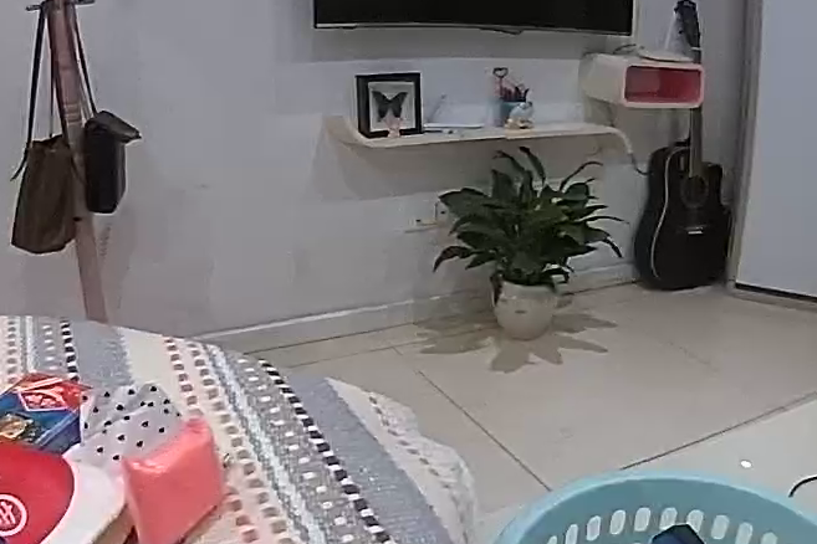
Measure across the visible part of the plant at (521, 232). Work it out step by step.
Real size ≈ 36.6 cm
Edge pixels: (486, 182), (560, 288)
Apparent size = √((560 − 486)² + (288 − 182)²) = 129 px
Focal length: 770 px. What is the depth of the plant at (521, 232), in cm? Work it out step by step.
Distance = focal length × real size ÷ apparent size = 770 × 36.6 ÷ 129 = 218.5 cm
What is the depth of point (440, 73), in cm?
206.8
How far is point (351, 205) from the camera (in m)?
2.117
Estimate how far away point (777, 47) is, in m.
2.116
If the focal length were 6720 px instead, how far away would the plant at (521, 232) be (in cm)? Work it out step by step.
Distance = focal length × real size ÷ apparent size = 6720 × 36.6 ÷ 129 = 1906.6 cm
